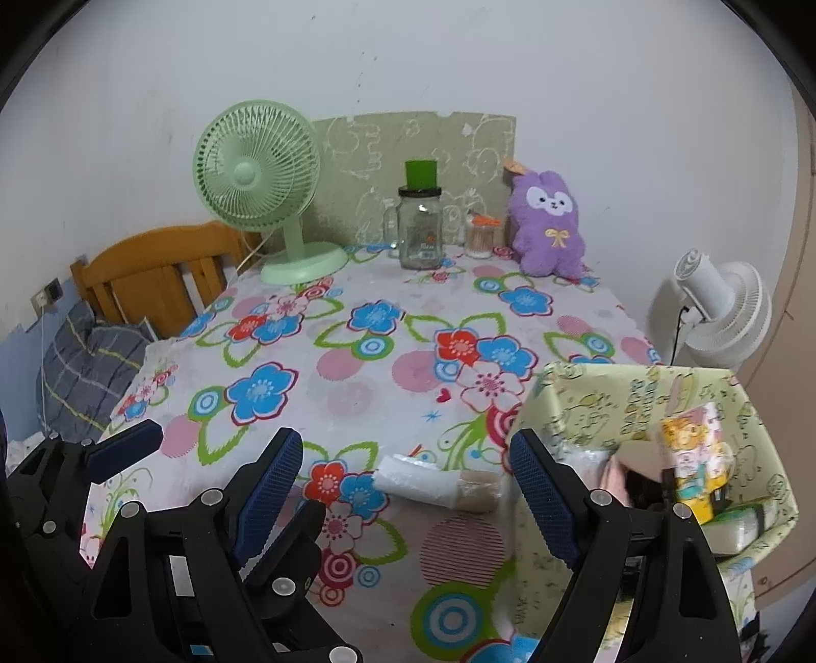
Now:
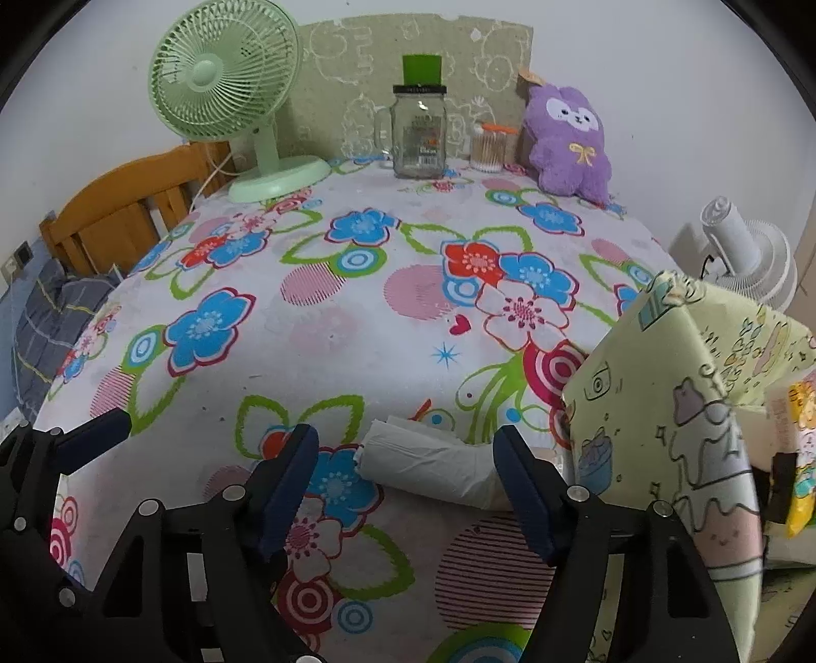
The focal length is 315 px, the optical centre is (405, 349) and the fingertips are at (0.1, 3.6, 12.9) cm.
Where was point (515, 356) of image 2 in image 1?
[481, 416]
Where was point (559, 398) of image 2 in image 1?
[507, 443]
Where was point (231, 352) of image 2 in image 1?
[283, 411]
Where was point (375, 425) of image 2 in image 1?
[385, 459]
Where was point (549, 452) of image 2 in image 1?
[498, 477]
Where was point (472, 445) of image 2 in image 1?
[446, 471]
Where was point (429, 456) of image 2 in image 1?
[419, 477]
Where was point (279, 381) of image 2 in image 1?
[320, 431]
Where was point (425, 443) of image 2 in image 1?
[417, 470]
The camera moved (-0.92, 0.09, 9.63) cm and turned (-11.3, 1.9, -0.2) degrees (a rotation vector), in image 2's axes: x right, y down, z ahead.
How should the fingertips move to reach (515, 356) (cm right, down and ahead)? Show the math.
Same point in image 1: (481, 416)
Lens distortion: small
Corrected for the turn = (481, 416) rotated by (11.3, -1.9, 0.2) degrees = (468, 353)
Shift in x = 468 - 515 = -47 px
Pixels from centre = 468 - 405 = 63 px
Depth = (focal length * move right - pixels from centre * move ahead) / shift = (315 * (-0.92) - 63 * 9.63) / (-47) = (-289.8 - 606.69) / (-47) = -896.49 / (-47) = 19.1 cm
Right of the camera ≈ 7.0 cm
Down from the camera ≈ 0.4 cm
Offset = (right, down, depth) - fingertips = (7.0, 0.4, 19.1) - (0.1, 3.6, 12.9) = (6.9, -3.2, 6.2) cm
Would closing now pinch that exact spot? no
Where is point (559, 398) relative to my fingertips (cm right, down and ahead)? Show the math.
Same point in image 1: (507, 443)
Lens distortion: small
Corrected for the turn = (507, 443) rotated by (11.3, -1.9, 0.2) degrees = (492, 378)
Shift in x = 492 - 559 = -67 px
Pixels from centre = 492 - 405 = 87 px
Depth = (focal length * move right - pixels from centre * move ahead) / shift = (315 * (-0.92) - 87 * 9.63) / (-67) = (-289.8 - 837.81) / (-67) = -1127.61 / (-67) = 16.8 cm
Right of the camera ≈ 9.0 cm
Down from the camera ≈ 2.9 cm
Offset = (right, down, depth) - fingertips = (9.0, 2.9, 16.8) - (0.1, 3.6, 12.9) = (8.9, -0.7, 3.9) cm
Would closing now pinch that exact spot? no
